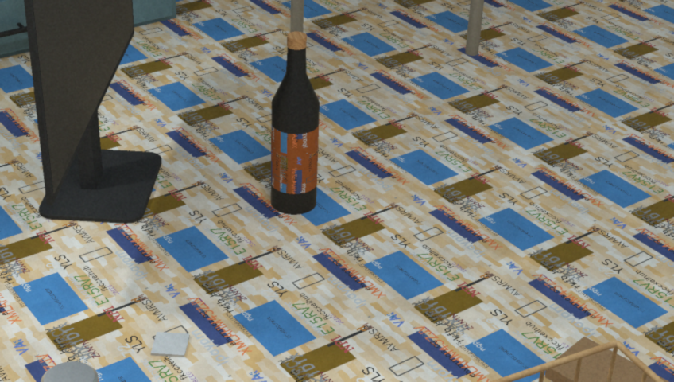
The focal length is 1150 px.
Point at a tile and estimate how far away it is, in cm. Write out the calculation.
Pixel: (170, 344)
Edge pixels: (153, 343), (187, 345)
Size in the image = √((187 − 153)² + (345 − 343)²) = 34 px
True size ≈ 4.7 cm
Distance = focal length × true size / size in the image = 1150 × 4.7 / 34 = 159.0 cm
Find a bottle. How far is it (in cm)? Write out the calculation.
Pixel: (295, 134)
Edge pixels: (271, 123), (318, 123)
Size in the image = 318 − 271 = 47 px
True size ≈ 7.4 cm
Distance = focal length × true size / size in the image = 1150 × 7.4 / 47 = 181.1 cm
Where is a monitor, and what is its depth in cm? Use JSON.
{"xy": [68, 111], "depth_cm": 166.3}
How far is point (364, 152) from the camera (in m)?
2.067
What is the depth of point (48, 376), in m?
1.339
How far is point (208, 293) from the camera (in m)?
1.691
